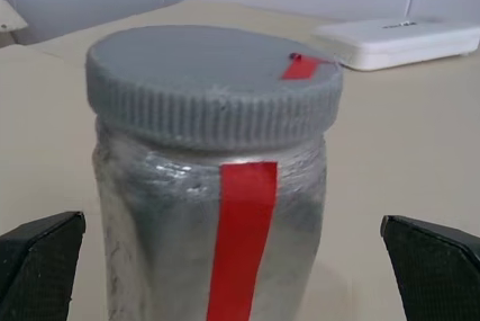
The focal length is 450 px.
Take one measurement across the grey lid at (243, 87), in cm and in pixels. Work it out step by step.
Actual span ≈ 4.2 cm
Edges: (88, 87), (341, 87)
Span in pixels = 341 − 88 = 253 px
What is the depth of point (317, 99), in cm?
6.8
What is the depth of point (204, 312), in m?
0.085
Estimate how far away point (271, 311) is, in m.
0.092
